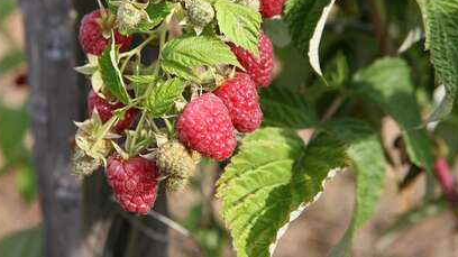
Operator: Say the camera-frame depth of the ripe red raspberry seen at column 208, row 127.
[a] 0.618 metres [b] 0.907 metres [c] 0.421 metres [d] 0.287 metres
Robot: c
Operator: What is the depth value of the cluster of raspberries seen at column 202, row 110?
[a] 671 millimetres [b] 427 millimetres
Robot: b
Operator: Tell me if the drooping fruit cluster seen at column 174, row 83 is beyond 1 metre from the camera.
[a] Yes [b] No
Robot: b
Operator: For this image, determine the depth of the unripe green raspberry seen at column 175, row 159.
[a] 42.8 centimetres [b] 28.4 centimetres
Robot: a
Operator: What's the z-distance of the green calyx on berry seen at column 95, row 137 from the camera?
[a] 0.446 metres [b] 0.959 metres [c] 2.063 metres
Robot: a
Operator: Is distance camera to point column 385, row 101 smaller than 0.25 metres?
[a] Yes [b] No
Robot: b
